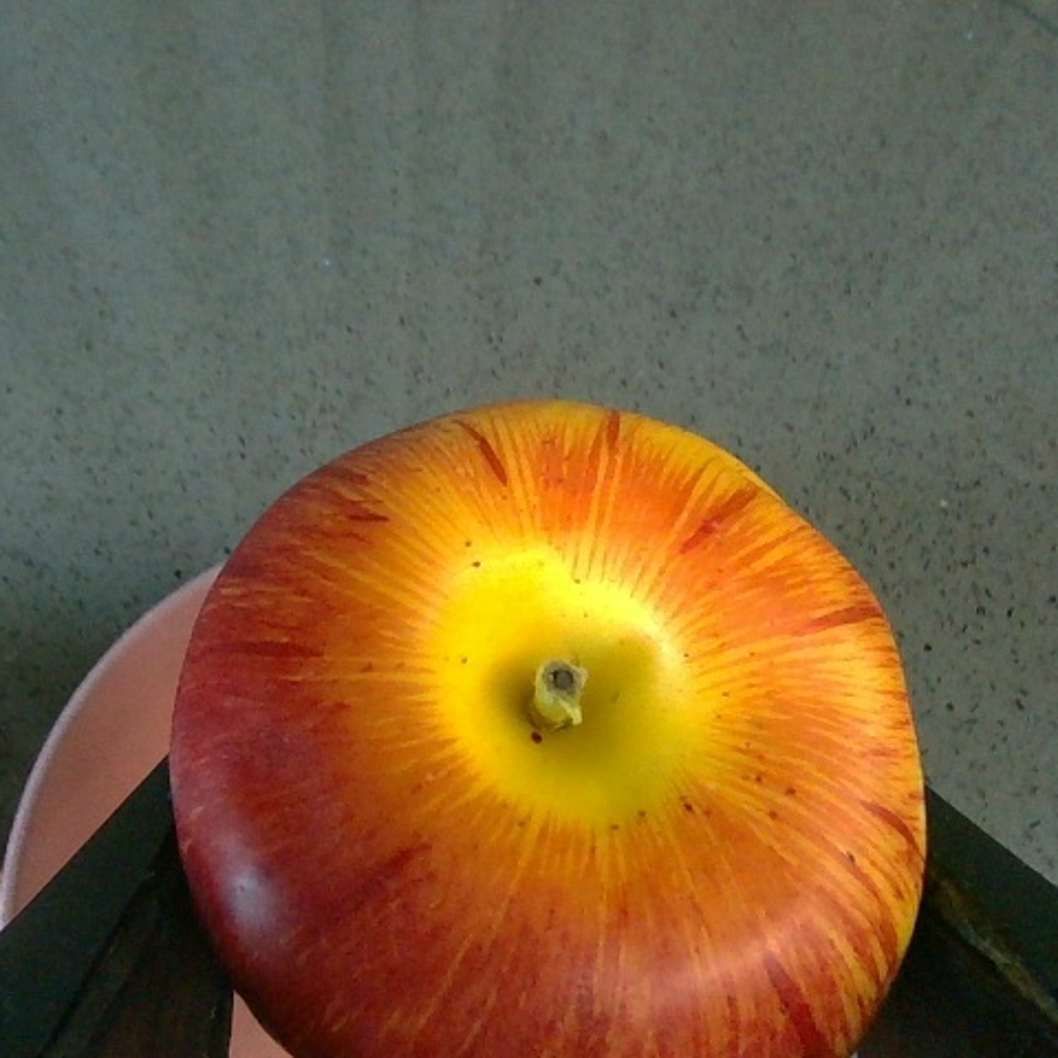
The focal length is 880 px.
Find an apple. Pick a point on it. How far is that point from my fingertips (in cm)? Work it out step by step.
Where the fingertips would meet: at (497, 726), depth ≈ 10.2 cm
Apple: at (545, 761), depth ≈ 6.9 cm
Ahead = object depth - fingertip depth = 6.9 - 10.2 = -3.3 cm
Right of the fingertips ≈ 0.1 cm
Down from the fingertips ≈ -0.4 cm
Straight-line distance = sqrt(ahead^2 + right^2 + down^2) = sqrt((-3.3)^2 + 0.1^2 + (-0.4)^2) = 3.3 cm
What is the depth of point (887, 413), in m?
0.276
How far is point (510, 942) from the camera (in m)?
0.061
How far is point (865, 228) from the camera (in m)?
0.324
